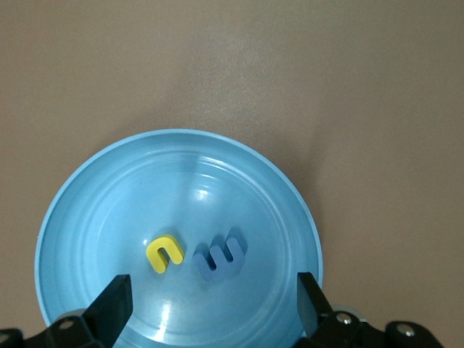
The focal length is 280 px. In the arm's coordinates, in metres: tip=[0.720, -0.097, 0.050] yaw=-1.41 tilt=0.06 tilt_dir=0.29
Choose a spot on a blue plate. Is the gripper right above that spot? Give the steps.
Blue plate: at (196, 186)
Where the gripper would land: (218, 253)
Offset right in the image ≈ -0.016 m
Offset up in the image ≈ 0.048 m
Image right, in the arm's axes = (cos(yaw), sin(yaw)) = (cos(-1.41), sin(-1.41)) = (0.160, -0.987)
Image up, in the arm's axes = (-sin(yaw), cos(yaw)) = (0.987, 0.160)
Move = offset right × image right + offset up × image up = -0.016 × (0.160, -0.987) + 0.048 × (0.987, 0.160) = (0.045, 0.023) m
New position = tip + move = (0.720, -0.097) + (0.045, 0.023) = (0.765, -0.074) m
Distance to move = √(0.045² + 0.023²) = 0.051 m
Lined up (within 0.02 m)? 0.051 ≥ 0.02, so no
